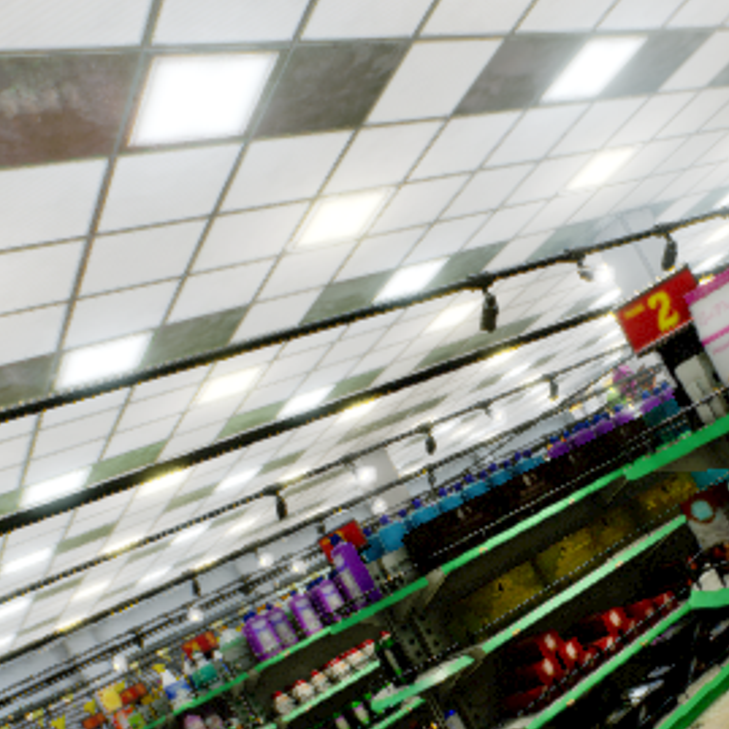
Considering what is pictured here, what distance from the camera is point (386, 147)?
23.9 ft

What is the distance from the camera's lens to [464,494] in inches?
269

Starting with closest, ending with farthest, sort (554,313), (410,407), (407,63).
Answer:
(407,63) → (554,313) → (410,407)

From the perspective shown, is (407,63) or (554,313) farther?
(554,313)

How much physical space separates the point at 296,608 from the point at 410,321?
4.34 metres

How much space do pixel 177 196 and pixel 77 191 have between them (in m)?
0.74

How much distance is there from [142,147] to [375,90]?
1.60m

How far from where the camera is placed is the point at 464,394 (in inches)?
768

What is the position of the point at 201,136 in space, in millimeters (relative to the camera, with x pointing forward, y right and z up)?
(6099, -919, 1349)

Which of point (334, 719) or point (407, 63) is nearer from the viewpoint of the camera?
point (407, 63)

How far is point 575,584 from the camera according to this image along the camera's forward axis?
19.6 feet

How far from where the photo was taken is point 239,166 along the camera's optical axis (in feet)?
21.7

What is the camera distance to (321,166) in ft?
23.3

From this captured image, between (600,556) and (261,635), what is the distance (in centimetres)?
423

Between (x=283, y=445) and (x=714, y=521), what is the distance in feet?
41.2

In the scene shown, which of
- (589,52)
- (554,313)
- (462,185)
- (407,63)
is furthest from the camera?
(554,313)

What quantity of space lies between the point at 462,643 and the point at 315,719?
4227 millimetres

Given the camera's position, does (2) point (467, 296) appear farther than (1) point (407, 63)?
Yes

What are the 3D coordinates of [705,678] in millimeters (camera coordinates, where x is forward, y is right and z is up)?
(6084, 2633, -2433)

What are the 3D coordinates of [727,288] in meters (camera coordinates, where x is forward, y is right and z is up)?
(3.07, 1.33, 0.28)

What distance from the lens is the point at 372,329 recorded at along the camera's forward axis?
11617 millimetres

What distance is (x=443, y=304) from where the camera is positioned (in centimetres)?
1210

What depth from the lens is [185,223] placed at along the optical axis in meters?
7.01
